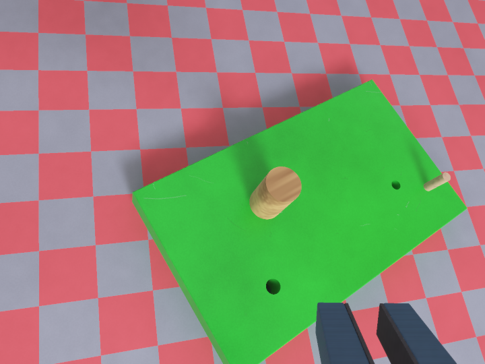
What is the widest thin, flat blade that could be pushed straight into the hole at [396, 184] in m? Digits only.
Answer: 0.006
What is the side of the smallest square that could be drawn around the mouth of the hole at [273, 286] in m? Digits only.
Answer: 0.008
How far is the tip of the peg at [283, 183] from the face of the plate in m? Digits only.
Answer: 0.031
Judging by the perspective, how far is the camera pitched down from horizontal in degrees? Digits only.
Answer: 64
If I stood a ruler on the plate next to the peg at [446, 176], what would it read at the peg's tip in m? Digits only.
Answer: 0.018
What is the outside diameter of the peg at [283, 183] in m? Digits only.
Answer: 0.019
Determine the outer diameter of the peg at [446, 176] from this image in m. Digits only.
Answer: 0.006
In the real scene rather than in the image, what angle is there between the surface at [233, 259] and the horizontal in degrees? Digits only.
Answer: 0
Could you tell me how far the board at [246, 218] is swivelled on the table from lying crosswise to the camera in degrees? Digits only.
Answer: 33
